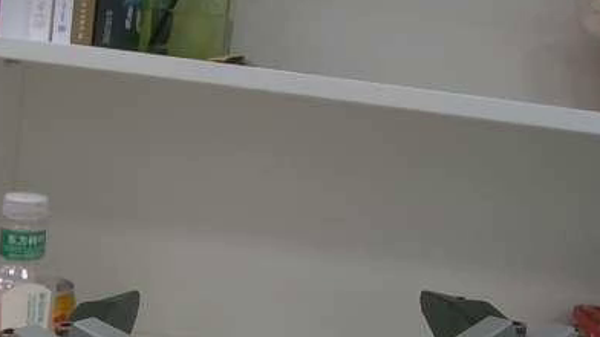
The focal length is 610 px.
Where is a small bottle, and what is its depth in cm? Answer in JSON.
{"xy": [14, 290], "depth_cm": 54.2}
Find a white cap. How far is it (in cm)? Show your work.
Position in the image: (22, 206)
Endpoints: (3, 206), (48, 206)
Apparent span = 48 - 3 = 45 px
Real span ≈ 3.9 cm
Distance = focal length · real span / apparent span = 610 · 3.9 / 45 = 52.9 cm
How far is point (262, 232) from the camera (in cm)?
77.1
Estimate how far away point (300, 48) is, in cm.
74.6
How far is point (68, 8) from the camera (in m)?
0.560
